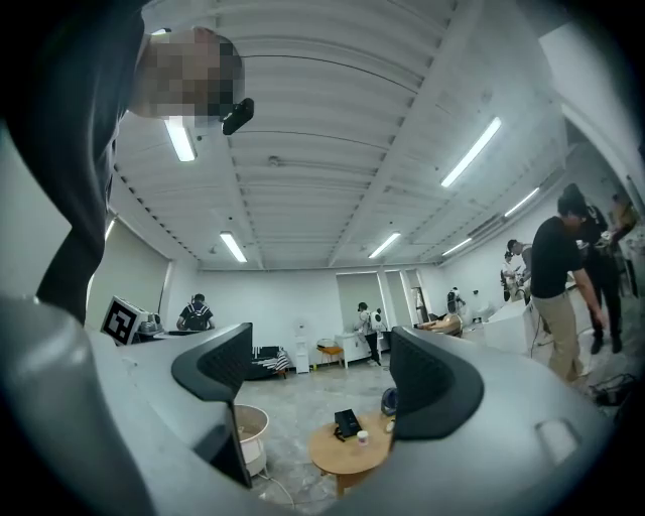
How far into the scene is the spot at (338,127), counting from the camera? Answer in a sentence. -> In this image, the depth of the spot at (338,127) is roughly 4.3ft.
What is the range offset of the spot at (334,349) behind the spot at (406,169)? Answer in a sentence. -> Relative to the spot at (406,169), the spot at (334,349) is further back by 4.5ft.
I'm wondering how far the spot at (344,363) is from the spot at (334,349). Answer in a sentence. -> The spot at (344,363) lies at a distance from the spot at (334,349) of about 1.9ft.
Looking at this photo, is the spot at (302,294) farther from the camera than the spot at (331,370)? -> yes
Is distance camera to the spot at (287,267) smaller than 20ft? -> yes
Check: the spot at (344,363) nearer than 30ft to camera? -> yes
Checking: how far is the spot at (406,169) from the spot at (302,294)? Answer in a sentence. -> A string stretched from the spot at (406,169) to the spot at (302,294) would measure 12.0ft.
